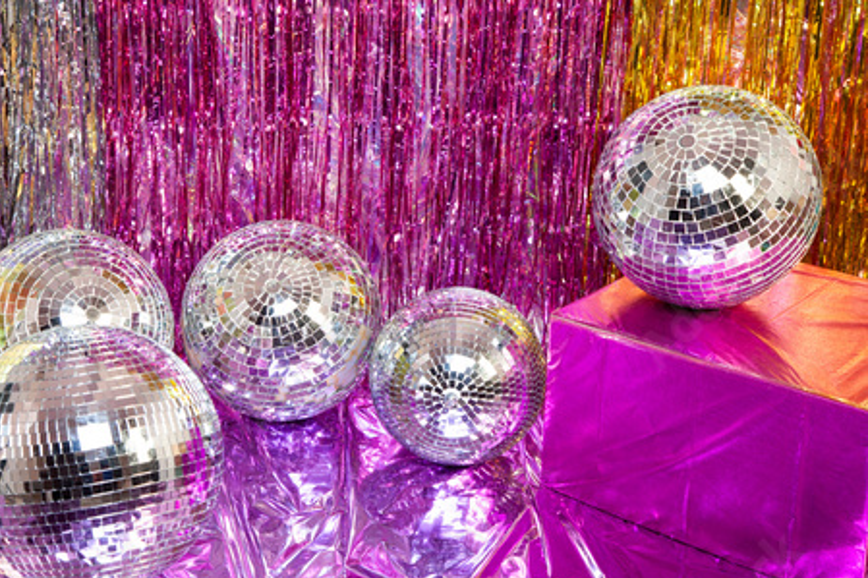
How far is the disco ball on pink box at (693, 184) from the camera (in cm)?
135.4
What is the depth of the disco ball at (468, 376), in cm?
147.6
